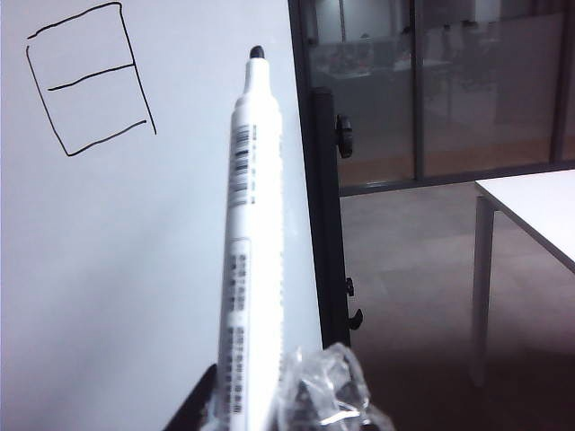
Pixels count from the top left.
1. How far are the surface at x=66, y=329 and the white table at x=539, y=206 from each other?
103.2 cm
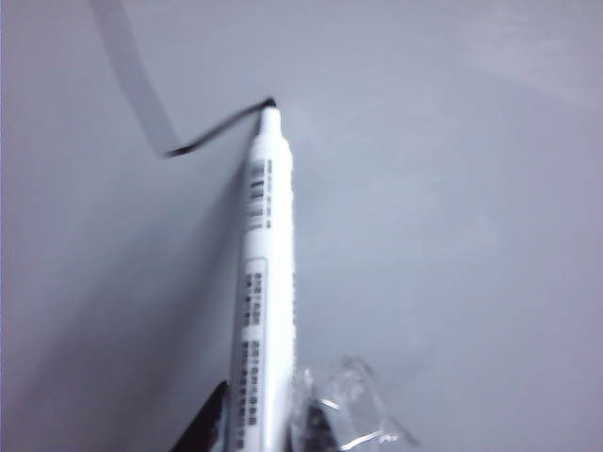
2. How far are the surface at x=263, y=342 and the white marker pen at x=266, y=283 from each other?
1.4 cm
